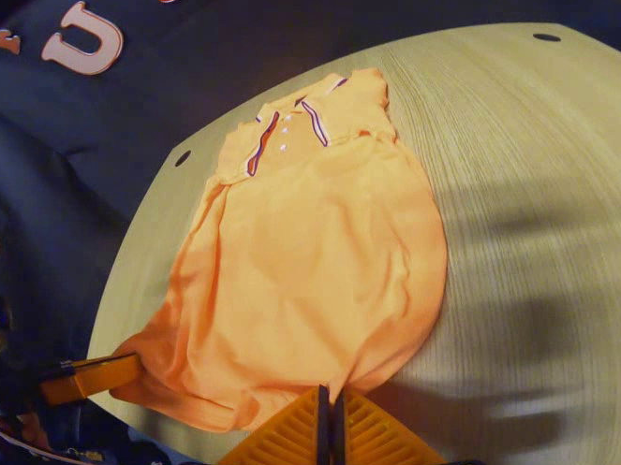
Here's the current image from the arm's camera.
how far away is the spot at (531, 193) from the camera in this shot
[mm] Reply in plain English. Somewhere near 150 mm.
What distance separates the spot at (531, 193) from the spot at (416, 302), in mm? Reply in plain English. 110 mm or so.
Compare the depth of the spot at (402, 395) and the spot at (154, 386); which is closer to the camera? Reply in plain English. The closer one is the spot at (402, 395).
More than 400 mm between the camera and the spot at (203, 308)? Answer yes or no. No.
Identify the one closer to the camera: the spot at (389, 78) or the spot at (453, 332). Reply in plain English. The spot at (453, 332) is nearer.
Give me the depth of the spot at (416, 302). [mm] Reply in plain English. I'd say 141 mm.
